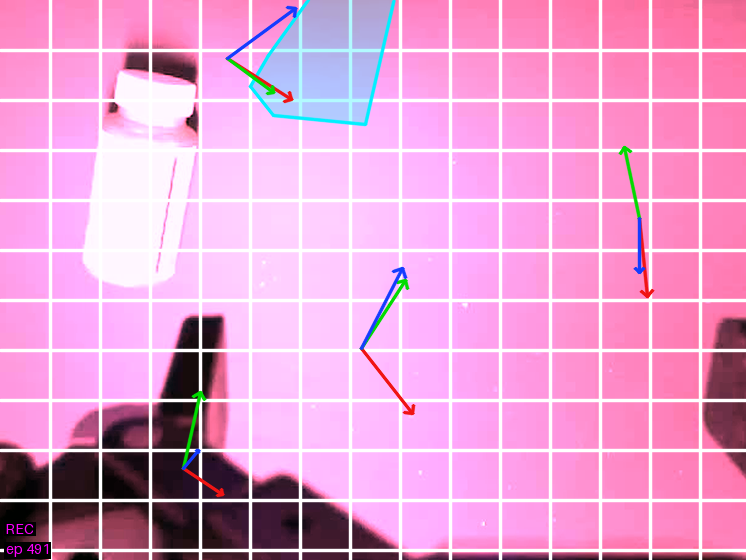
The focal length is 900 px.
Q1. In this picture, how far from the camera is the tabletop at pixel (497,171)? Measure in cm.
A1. 51.3 centimetres

